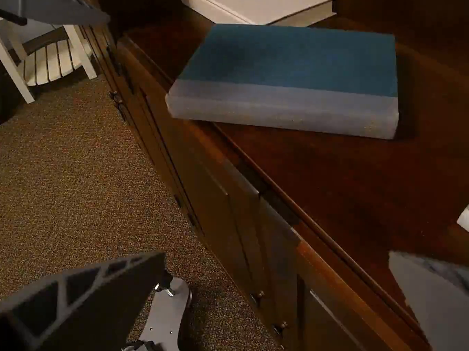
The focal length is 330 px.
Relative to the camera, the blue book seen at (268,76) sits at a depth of 36 cm.
